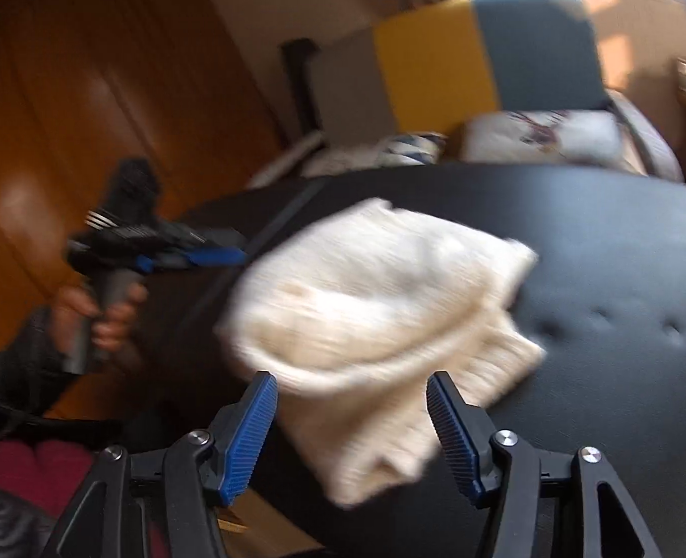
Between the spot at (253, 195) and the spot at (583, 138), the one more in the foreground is the spot at (583, 138).
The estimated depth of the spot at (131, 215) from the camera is 0.247 metres.
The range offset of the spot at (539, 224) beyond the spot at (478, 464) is 0.269 metres.
